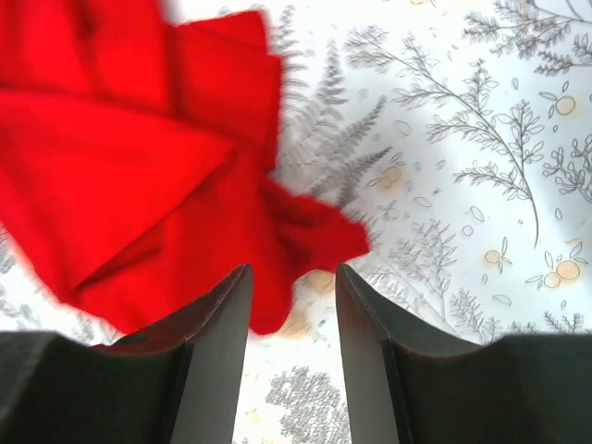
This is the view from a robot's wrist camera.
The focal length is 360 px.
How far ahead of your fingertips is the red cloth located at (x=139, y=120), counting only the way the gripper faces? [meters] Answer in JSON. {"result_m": 0.084}
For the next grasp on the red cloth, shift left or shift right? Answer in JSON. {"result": "left"}
